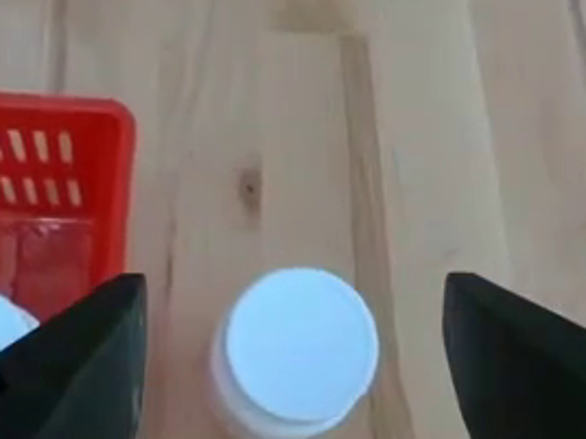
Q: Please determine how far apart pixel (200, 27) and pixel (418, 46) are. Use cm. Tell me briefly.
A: About 8.7 cm.
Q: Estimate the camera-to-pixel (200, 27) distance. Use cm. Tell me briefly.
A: The camera is 27.3 cm from pixel (200, 27).
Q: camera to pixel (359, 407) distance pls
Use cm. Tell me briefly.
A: Its depth is about 23.4 cm.
